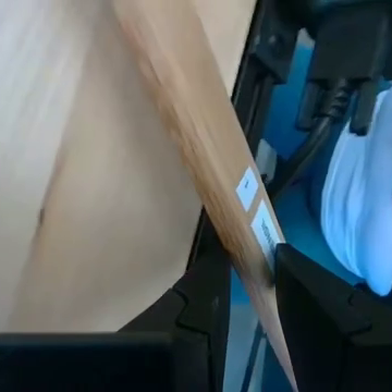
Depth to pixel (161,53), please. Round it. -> ~0.07 meters.
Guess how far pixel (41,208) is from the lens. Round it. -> ~0.08 meters.
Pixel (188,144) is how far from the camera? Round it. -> ~0.08 meters.
